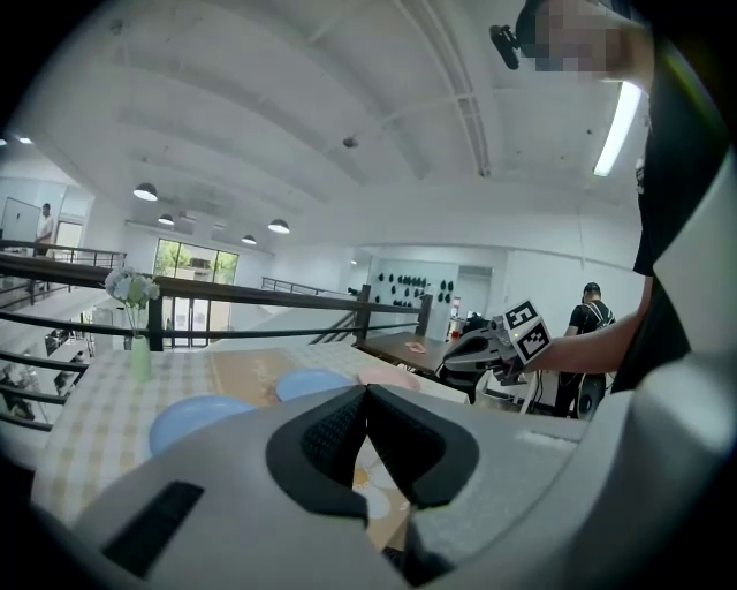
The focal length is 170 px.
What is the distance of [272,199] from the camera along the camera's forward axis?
3.90 meters

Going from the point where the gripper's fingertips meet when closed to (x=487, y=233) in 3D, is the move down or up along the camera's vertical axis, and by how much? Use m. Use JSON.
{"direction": "up", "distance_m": 1.039}

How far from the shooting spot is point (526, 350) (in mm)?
221

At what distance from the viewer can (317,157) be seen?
2.67m

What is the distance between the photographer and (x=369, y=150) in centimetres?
244.7

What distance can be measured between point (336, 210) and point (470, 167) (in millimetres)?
3104

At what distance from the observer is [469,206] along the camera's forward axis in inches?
97.02

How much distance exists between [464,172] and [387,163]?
1381 millimetres

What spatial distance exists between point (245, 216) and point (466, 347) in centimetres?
641.5

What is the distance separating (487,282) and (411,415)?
467.0cm

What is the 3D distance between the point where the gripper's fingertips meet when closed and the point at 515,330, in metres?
0.26

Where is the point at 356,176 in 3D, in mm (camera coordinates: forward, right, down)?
(3199, -237, -2492)

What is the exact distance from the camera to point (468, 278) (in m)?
4.03

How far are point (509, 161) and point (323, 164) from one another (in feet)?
10.60

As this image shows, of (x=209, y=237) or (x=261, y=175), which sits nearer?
(x=261, y=175)

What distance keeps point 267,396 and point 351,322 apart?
302.5 centimetres

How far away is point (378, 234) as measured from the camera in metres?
3.49

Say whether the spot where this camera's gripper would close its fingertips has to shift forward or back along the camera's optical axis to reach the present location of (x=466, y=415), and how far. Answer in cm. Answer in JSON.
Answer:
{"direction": "back", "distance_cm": 4.7}

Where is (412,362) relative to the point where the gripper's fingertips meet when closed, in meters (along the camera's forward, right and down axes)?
(0.945, 0.278, 0.365)

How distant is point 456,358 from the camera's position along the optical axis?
301 millimetres

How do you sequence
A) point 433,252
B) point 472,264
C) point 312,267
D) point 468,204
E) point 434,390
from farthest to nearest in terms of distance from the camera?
1. point 312,267
2. point 433,252
3. point 472,264
4. point 468,204
5. point 434,390

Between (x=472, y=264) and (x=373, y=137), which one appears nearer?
(x=373, y=137)

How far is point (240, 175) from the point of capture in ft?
9.44

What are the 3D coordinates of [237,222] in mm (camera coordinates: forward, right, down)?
(4614, -4185, -2385)

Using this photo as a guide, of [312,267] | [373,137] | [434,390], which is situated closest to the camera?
[434,390]

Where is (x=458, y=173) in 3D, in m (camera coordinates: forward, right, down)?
(2.504, 1.609, -2.189)

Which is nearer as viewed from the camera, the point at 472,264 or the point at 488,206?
the point at 488,206
